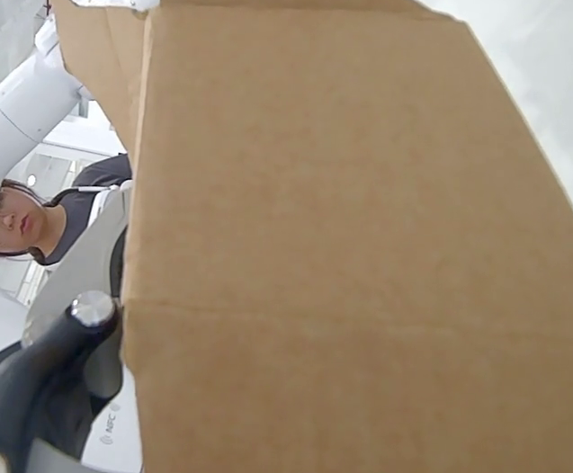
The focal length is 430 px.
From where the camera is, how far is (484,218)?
0.09 metres

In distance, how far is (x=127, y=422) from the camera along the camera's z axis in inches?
16.41

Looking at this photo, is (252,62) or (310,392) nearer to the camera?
(310,392)

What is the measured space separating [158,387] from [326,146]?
0.05m

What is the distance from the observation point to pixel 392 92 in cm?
10.1

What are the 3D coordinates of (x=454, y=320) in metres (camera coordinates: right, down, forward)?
(0.025, 0.012, 0.074)

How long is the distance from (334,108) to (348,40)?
0.077 feet

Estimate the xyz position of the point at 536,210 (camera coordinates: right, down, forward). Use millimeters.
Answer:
(43, -5, 87)

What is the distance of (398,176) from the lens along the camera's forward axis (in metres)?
0.09

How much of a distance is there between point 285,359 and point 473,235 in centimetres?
4.0

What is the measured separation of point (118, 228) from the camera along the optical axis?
0.330 ft

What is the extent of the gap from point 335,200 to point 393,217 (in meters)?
0.01

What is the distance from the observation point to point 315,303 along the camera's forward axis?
0.07 meters

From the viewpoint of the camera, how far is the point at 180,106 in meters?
0.08

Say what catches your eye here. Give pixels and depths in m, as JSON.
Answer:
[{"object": "panel", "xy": [360, 289], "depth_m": 0.072}]

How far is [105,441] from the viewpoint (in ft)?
1.31

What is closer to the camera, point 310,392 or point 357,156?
point 310,392
